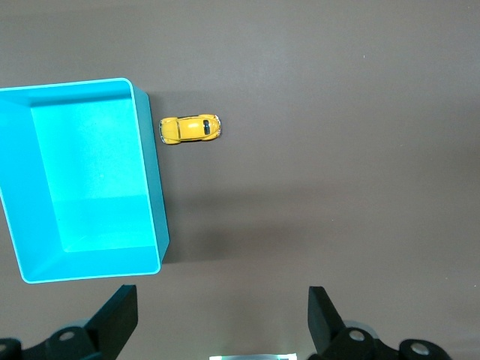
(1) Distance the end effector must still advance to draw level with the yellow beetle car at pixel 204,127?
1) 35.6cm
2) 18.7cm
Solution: 1)
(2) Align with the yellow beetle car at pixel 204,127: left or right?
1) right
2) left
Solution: 2)
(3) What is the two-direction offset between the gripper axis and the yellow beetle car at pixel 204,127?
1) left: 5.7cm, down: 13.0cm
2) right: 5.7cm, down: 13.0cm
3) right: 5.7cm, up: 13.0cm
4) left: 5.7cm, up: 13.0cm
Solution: 4)
